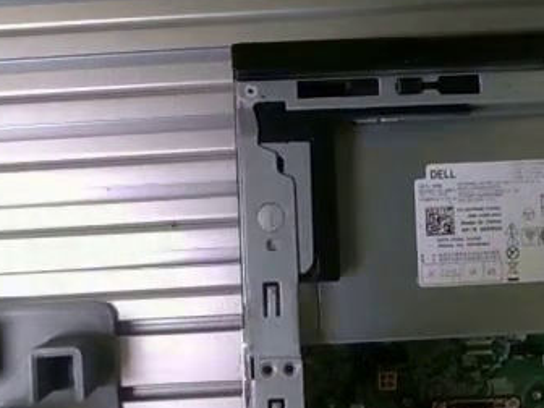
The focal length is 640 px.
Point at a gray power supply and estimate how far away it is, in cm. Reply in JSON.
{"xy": [497, 243], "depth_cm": 22.2}
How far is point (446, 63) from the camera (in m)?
0.211
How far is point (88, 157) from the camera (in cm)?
37.7
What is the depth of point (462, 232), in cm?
22.2
